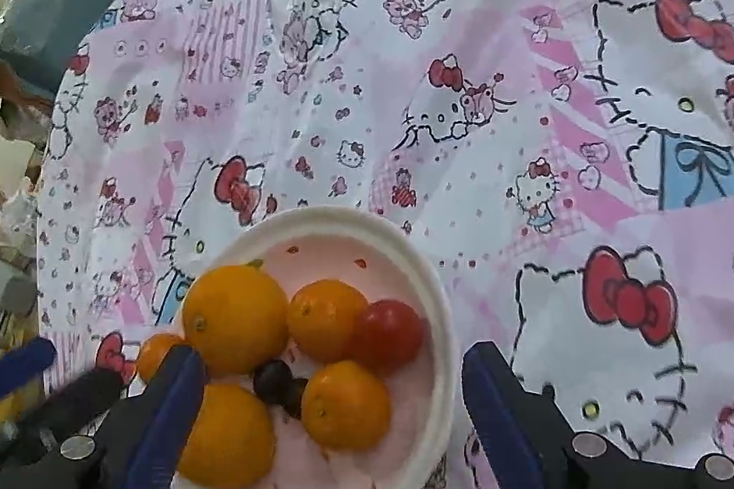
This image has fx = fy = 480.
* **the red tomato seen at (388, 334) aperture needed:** 3 cm
